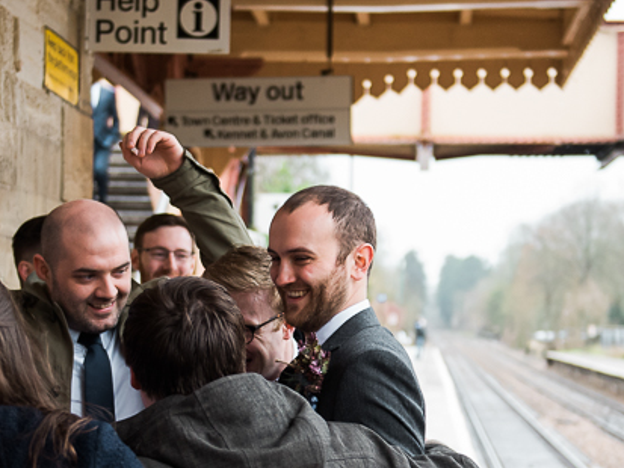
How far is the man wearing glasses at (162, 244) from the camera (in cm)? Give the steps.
Opposite edges: (166, 213), (166, 276)
Real size: about 26.3 cm
Size in pixels = 276 - 213 = 63 px
Focal length: about 950 px
Distance = focal length * real size / size in pixels = 950 * 26.3 / 63 = 396.6 cm
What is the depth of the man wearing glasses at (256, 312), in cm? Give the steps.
Opposite edges: (229, 251), (283, 370)
Real size: about 34.7 cm
Size in pixels = sqrt((283 - 229)^2 + (370 - 251)^2) = 131 px
Distance = focal length * real size / size in pixels = 950 * 34.7 / 131 = 251.6 cm
